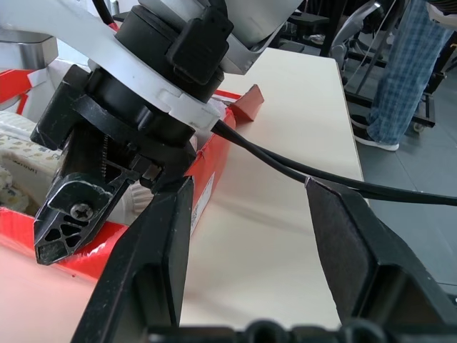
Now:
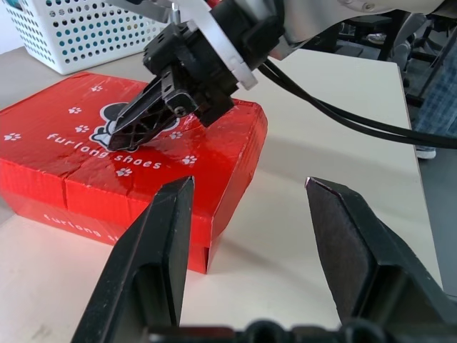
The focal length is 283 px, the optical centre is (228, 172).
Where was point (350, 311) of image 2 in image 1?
on the gripper
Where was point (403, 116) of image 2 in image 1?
[343, 110]
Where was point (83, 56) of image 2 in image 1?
out of view
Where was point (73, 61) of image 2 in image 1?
out of view
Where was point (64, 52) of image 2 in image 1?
out of view
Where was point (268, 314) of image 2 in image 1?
hidden
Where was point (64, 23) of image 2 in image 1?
out of view
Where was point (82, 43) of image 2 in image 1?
out of view
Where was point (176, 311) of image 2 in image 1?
on the gripper
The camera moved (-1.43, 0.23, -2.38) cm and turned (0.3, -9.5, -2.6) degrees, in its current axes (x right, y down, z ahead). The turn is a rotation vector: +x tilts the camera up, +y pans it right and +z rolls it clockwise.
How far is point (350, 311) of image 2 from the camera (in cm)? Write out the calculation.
In image 1: it moves with the camera, so can't triangulate
Depth by eye ≈ 7.0 cm
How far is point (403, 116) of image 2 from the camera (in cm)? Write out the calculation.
In image 1: (343, 110)
Lens distortion: small
With the camera's turn undone = (343, 110) rotated by (-0.3, 9.5, 2.6) degrees = (405, 113)
Shift in y = 113 − 116 = -3 px, too small to triangulate
Depth by eye ≈ 43.4 cm
